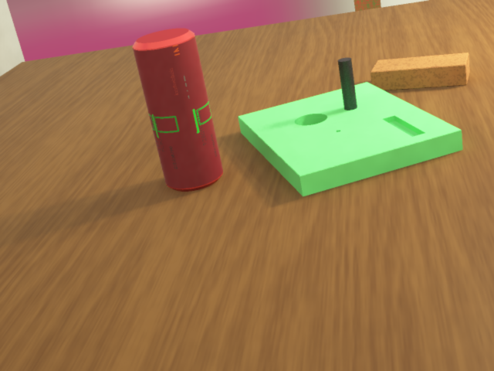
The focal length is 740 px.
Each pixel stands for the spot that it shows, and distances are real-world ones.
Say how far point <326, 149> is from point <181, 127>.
Around 125mm
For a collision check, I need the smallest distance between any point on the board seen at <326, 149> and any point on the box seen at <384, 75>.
Around 22mm
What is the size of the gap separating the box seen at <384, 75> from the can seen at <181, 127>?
Around 226mm
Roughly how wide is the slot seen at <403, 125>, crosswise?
Around 13mm
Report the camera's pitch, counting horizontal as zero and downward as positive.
Around 23 deg
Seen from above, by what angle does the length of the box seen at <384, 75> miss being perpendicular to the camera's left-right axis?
Around 66 deg
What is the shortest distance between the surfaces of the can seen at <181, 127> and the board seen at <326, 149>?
Around 43mm
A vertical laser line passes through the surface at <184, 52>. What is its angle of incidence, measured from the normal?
Around 90 deg
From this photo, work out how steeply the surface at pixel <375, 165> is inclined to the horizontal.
Around 90 deg
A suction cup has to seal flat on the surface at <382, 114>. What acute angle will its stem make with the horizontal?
Around 89 deg
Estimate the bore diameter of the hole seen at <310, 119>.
Around 32mm
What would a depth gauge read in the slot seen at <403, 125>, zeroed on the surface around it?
Around 5mm
